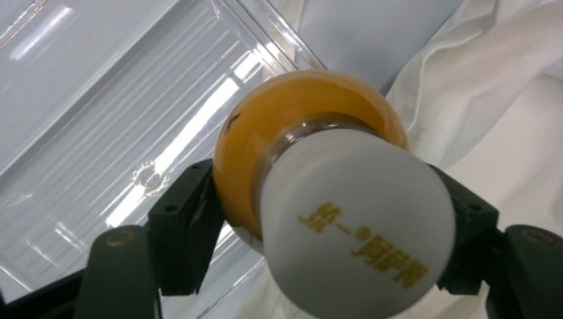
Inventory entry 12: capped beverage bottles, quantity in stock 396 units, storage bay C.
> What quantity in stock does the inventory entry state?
396 units
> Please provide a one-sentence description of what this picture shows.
A dark gripper holds an orange bottle with a white cap bearing gold lettering, with a clear plastic container and a piece of white fabric in the background.
> In the actual world, the surface at (61, 208) is how far from the surface at (5, 87), in centimeters? Answer in JSON.
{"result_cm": 9.1}
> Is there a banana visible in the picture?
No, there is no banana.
> the surface at (170, 125) or the orange bottle at (332, 200) nearer to camera
Answer in JSON.
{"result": "orange bottle at (332, 200)"}
> At what distance from the camera does the surface at (140, 190) appear, in centimeters? Answer in JSON.
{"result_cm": 21.5}
> Q: distance between the orange bottle at (332, 200) and the surface at (170, 125), in centimeters? Answer in JSON.
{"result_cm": 18.4}
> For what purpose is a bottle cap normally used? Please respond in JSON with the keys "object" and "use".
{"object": "bottle cap", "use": "closing and sealing a bottle"}
